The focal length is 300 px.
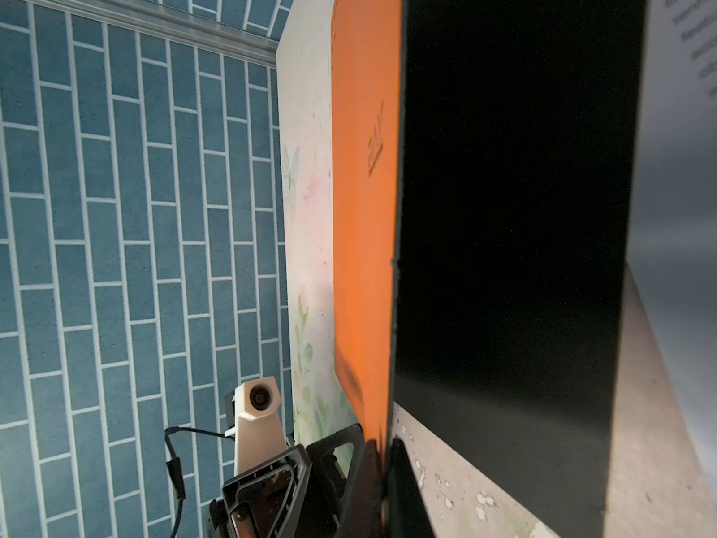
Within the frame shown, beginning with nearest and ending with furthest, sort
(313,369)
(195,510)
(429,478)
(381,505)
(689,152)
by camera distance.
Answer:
(381,505) < (689,152) < (429,478) < (313,369) < (195,510)

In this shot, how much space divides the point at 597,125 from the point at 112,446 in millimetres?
728

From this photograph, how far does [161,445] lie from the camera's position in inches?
21.84

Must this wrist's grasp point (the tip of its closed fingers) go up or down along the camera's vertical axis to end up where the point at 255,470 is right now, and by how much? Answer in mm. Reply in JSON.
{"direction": "down", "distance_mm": 66}

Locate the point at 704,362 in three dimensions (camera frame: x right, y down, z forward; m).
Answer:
(0.108, 0.027, 0.085)

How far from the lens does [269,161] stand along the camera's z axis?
625 mm

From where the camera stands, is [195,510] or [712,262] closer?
[712,262]

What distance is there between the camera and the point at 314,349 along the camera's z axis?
44.9 cm

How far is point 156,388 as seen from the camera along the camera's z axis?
54.9 centimetres

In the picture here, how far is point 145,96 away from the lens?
53.6 centimetres

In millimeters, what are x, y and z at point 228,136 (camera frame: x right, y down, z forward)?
(-241, -231, 592)

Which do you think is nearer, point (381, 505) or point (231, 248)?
point (381, 505)

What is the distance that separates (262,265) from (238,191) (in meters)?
0.140

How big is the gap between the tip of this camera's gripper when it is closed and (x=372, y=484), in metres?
0.020

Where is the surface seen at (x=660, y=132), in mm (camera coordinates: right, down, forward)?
(100, -42, 94)

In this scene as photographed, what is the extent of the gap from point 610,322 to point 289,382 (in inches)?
24.92

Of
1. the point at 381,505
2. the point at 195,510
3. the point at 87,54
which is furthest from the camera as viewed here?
the point at 195,510

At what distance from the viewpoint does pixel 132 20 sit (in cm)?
52.0

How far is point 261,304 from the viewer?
2.052 feet

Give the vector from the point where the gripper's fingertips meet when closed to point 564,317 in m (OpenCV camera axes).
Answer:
(0.083, -0.034, 0.031)

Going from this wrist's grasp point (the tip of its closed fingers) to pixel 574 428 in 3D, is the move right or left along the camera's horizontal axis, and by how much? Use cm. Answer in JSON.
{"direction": "right", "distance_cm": 8.7}

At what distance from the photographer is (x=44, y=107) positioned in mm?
484

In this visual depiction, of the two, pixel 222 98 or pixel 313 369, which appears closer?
pixel 313 369

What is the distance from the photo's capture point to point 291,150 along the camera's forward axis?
50.7 cm

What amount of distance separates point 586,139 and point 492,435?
0.143 metres

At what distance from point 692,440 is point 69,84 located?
2.435 feet

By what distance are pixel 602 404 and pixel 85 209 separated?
664mm
